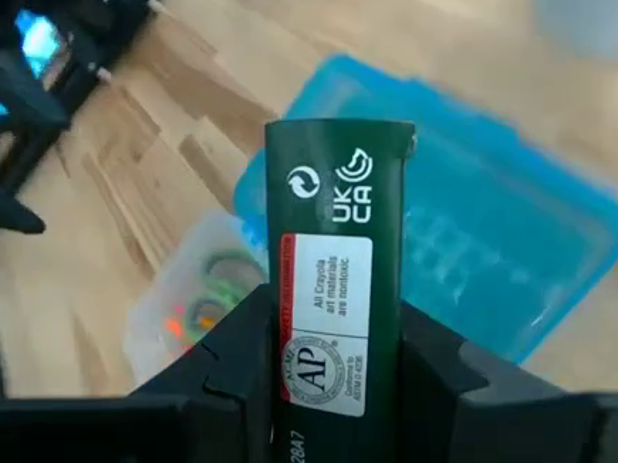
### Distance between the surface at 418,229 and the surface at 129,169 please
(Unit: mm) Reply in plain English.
My estimate is 325 mm.

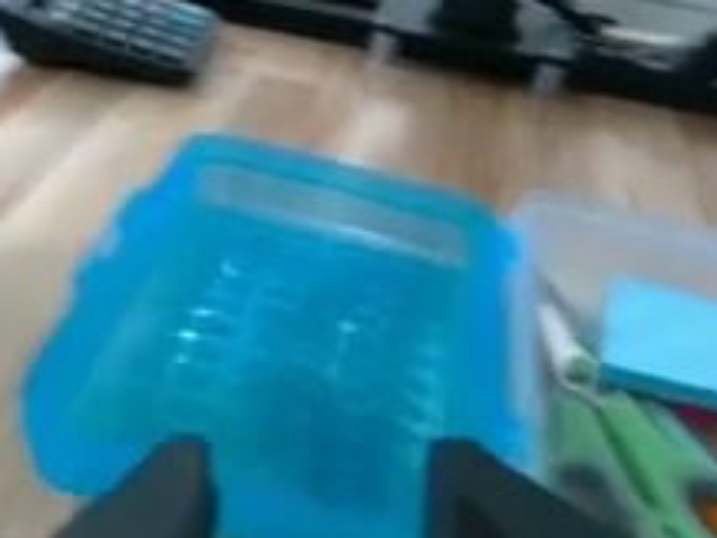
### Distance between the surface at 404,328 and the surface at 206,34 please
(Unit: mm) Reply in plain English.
My estimate is 331 mm.

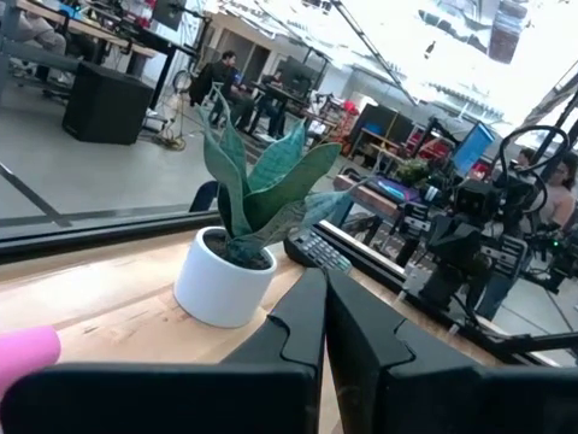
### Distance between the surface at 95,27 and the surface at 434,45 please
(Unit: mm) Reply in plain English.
My estimate is 3835 mm.

